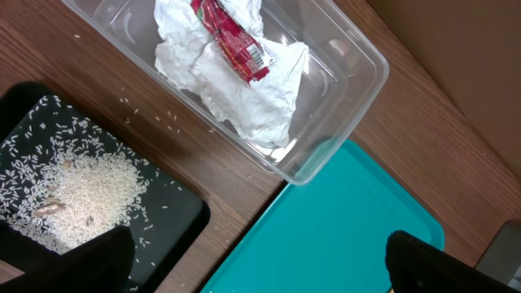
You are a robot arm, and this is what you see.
Measured from the fingertips, the red wrapper seen at column 242, row 51 is 11.5 inches away.
The Euclidean distance from the gripper fingertips to the black tray seen at column 180, row 220 is 12.2 inches.
